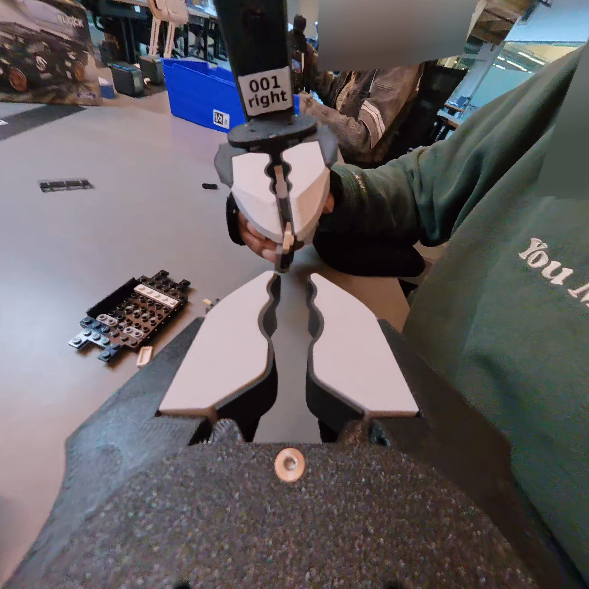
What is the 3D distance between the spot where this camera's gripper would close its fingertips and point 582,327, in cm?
17.2

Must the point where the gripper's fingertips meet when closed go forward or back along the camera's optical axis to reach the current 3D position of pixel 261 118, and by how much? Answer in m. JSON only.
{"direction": "forward", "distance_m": 0.071}

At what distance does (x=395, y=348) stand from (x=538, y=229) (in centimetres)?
19.8

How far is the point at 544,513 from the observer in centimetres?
14.8

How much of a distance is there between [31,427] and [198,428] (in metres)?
0.167

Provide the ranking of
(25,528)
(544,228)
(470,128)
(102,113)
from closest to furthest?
1. (25,528)
2. (544,228)
3. (470,128)
4. (102,113)

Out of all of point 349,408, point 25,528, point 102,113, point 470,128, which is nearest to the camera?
point 349,408

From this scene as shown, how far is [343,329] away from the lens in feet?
0.290

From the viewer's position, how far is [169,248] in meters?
0.278

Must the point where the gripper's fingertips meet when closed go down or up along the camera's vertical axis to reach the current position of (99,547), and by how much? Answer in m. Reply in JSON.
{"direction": "down", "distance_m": 0.049}

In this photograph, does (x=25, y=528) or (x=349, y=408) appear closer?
(x=349, y=408)

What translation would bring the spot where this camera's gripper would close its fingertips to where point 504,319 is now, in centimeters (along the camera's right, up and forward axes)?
(15.6, -2.8, 4.0)

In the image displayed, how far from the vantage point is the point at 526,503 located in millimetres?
160

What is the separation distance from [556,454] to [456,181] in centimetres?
26.9

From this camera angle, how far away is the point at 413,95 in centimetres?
82.7

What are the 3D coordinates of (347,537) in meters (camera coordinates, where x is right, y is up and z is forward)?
(0.009, -0.040, 0.040)

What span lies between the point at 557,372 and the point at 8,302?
1.259 ft

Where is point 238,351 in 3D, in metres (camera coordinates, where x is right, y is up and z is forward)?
(-0.018, -0.018, 0.079)

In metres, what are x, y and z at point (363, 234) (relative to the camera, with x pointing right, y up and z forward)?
(0.099, 0.086, 0.356)

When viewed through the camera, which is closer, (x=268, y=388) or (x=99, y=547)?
(x=99, y=547)

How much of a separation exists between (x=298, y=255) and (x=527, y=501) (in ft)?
0.963

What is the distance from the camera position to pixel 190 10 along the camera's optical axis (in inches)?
149.93

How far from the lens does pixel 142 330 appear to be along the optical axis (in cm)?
20.3

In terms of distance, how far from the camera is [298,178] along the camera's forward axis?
147mm

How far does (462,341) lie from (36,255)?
386 mm

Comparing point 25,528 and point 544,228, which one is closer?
point 25,528

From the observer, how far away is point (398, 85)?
2.558ft
